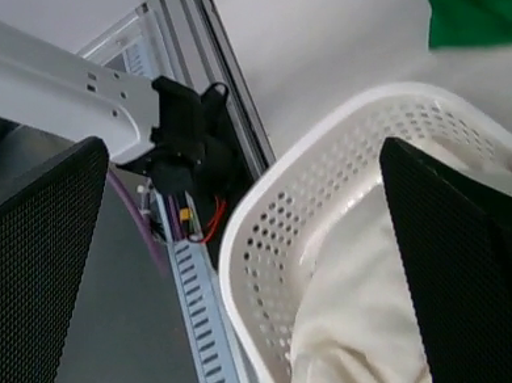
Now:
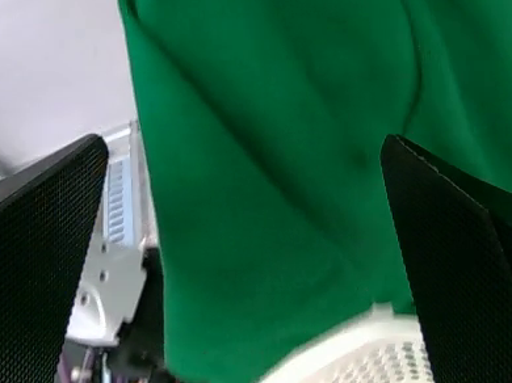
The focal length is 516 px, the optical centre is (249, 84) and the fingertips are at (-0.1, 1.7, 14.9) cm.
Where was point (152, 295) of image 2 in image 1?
[172, 107]
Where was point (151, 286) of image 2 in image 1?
[168, 101]
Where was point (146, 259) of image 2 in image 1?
[154, 82]
